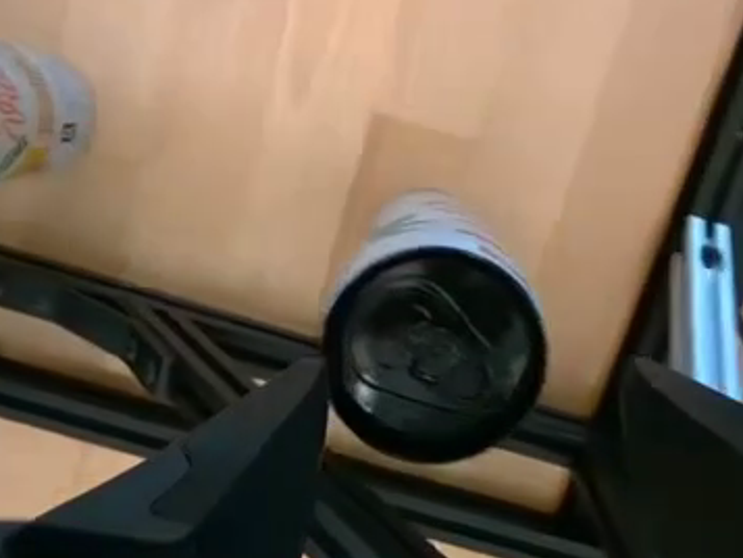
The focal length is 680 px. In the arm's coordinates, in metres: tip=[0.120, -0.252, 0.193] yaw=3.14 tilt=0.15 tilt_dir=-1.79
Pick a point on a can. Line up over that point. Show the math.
Can: pixel (433, 354)
Going straight down, the gripper lands at: (447, 314)
Offset right in the picture ≈ -0.002 m
Offset up in the picture ≈ -0.010 m
Picture right, in the arm's axes = (cos(yaw), sin(yaw)) = (cos(3.14), sin(3.14)) = (-1.000, 0.002)
Picture up, in the arm's axes = (-sin(yaw), cos(yaw)) = (-0.002, -1.000)
Move = offset right × picture right + offset up × picture up = -0.002 × (-1.000, 0.002) + (-0.010) × (-0.002, -1.000) = (0.002, 0.010) m
Goal = tip + move = (0.120, -0.252) + (0.002, 0.010) = (0.122, -0.242) m
Length of the move = √(0.002² + 0.010²) = 0.010 m
Already lined up (within 0.02 m)? 0.010 < 0.02, so yes
